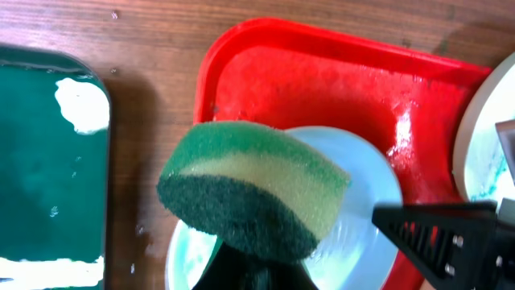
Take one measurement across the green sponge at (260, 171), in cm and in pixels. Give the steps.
True span ≈ 3.4 cm
Opposite edges: (226, 241), (280, 131)
Span in pixels = sqrt((280 - 226)^2 + (241 - 131)^2) = 123 px
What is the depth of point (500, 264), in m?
0.159
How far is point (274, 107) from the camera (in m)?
0.194
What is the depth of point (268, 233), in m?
0.065
